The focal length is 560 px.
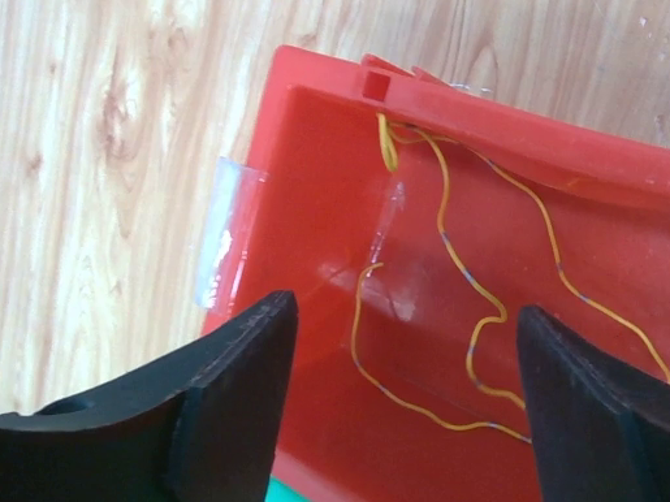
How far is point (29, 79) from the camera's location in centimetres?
34.4

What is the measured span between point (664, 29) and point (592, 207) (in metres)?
0.06

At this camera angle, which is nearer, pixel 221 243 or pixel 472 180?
pixel 221 243

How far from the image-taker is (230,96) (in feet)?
0.88

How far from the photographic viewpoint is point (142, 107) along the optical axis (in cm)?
29.8

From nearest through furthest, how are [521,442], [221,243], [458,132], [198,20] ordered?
[458,132] → [221,243] → [521,442] → [198,20]

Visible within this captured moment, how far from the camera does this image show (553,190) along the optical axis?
0.628 feet

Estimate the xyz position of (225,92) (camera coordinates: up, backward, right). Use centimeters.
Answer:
(7.4, -26.9, -5.0)

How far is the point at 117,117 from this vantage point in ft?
1.01

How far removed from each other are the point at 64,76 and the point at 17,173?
0.228 feet

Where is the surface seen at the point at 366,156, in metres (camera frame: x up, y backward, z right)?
(0.033, -0.200, 0.012)

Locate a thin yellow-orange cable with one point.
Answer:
[469, 276]

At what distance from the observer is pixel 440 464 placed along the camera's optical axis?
0.18m

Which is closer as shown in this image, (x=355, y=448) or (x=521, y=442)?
(x=355, y=448)

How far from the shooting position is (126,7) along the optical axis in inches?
11.74

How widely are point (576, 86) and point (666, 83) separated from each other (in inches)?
1.14

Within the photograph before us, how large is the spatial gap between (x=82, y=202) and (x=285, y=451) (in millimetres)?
220

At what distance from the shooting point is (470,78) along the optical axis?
207 mm
